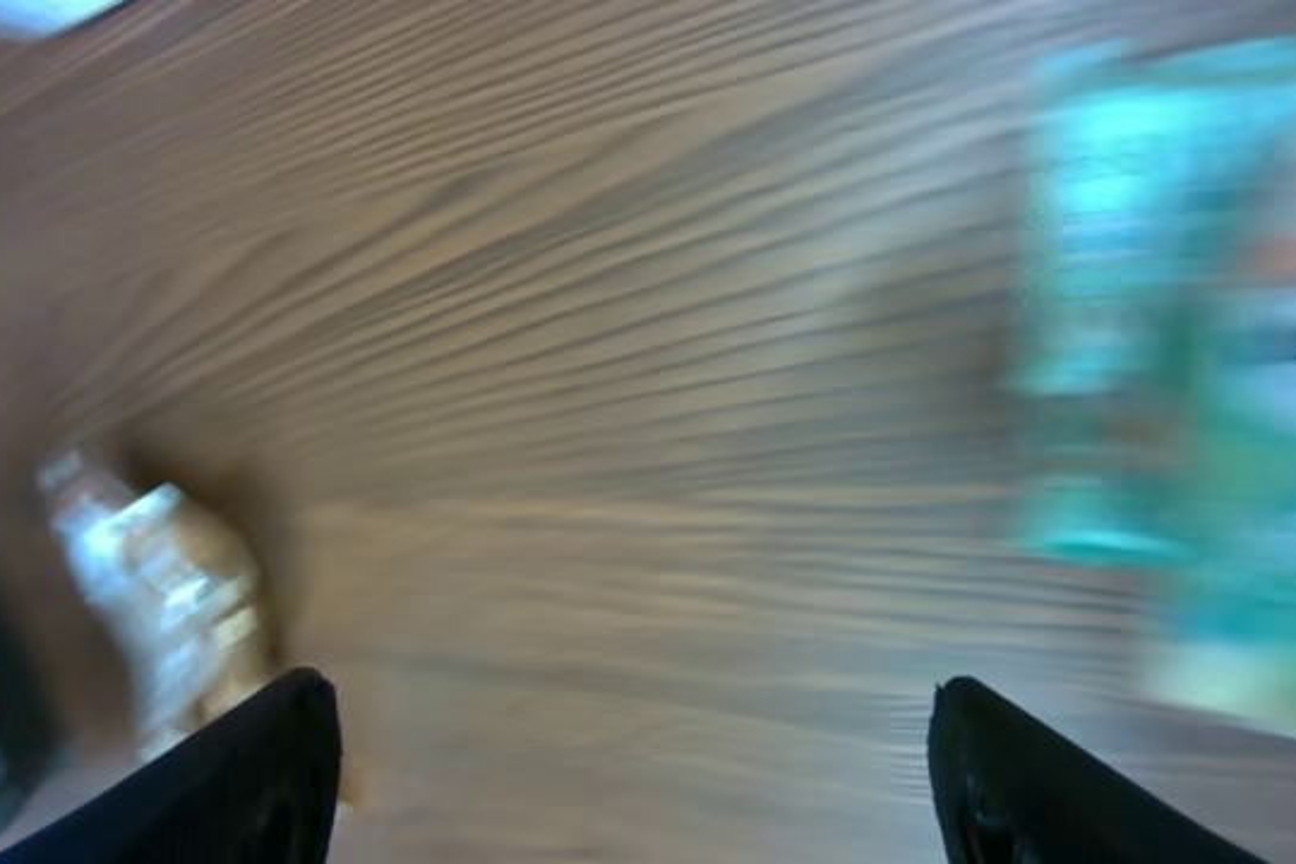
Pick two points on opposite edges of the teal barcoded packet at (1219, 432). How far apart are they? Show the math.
Physical size ≈ 16.7 cm
Opposite edges: (1219, 49), (1219, 711)
Apparent size = 711 - 49 = 662 px
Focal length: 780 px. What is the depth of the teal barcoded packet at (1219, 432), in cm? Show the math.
Distance = focal length × physical size / apparent size = 780 × 16.7 / 662 = 19.7 cm
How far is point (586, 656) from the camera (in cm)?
31.1
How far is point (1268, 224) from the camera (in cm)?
17.7
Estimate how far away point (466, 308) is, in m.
0.289
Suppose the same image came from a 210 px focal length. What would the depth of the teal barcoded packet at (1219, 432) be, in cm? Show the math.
Distance = focal length × physical size / apparent size = 210 × 16.7 / 662 = 5.3 cm
